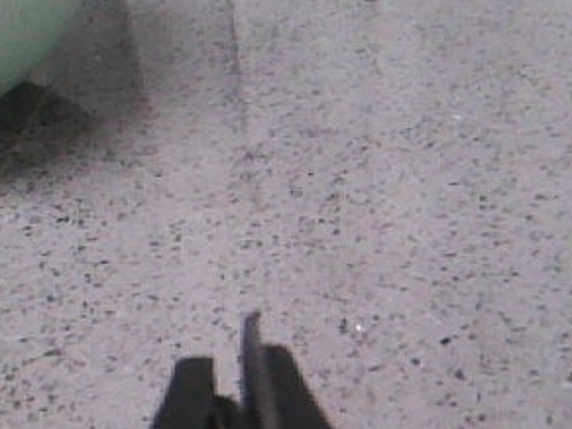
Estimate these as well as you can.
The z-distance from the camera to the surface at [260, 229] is 27cm.
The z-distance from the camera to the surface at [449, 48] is 36cm.
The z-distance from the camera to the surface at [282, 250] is 26cm.
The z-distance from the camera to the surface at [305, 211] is 28cm.
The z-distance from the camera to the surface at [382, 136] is 31cm.
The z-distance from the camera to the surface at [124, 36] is 40cm.
